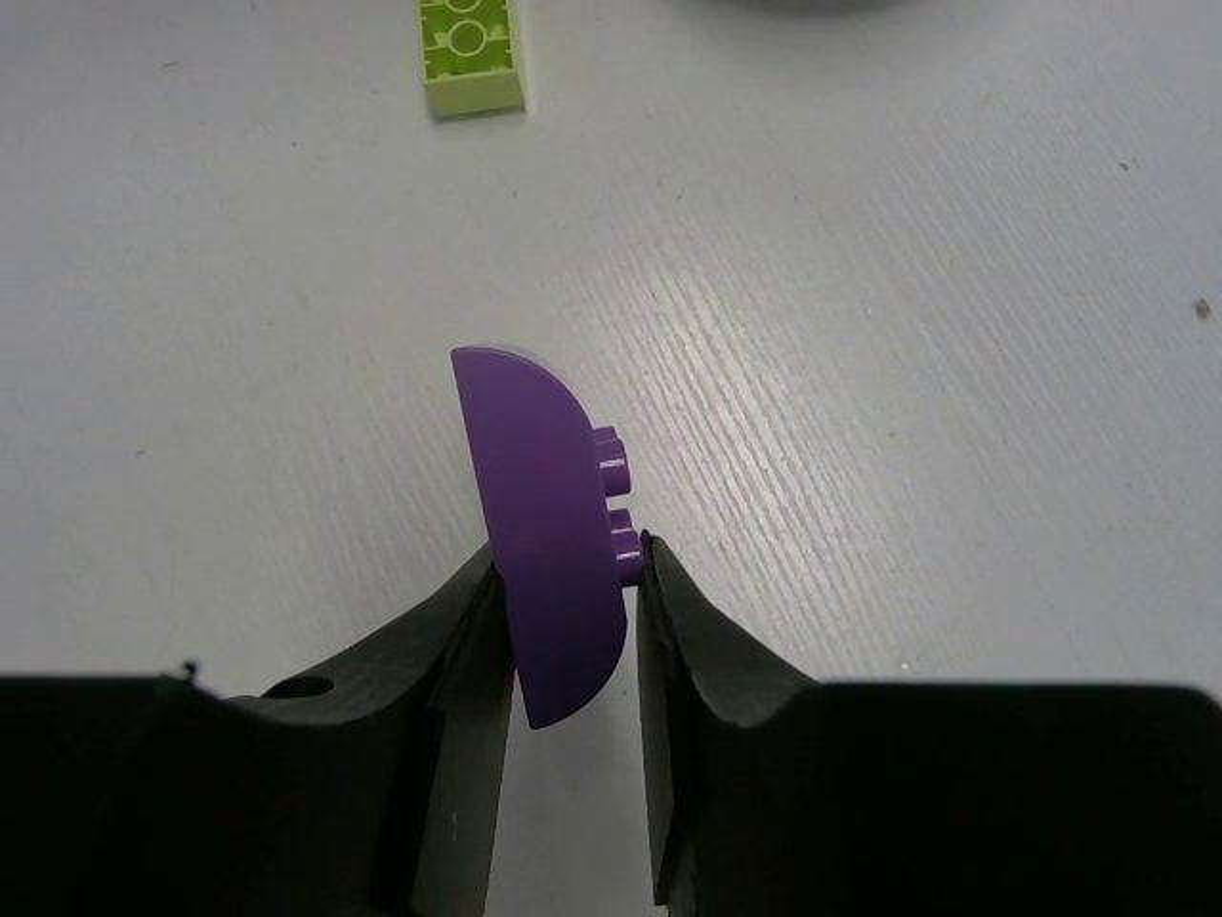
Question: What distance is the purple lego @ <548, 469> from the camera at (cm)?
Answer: 11.6cm.

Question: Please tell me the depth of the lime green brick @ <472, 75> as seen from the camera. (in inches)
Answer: 9.6in.

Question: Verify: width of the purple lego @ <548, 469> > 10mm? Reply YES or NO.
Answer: YES.

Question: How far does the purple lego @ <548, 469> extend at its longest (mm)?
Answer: 55mm.

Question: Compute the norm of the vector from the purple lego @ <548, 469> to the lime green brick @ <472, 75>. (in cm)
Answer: 18.6cm.

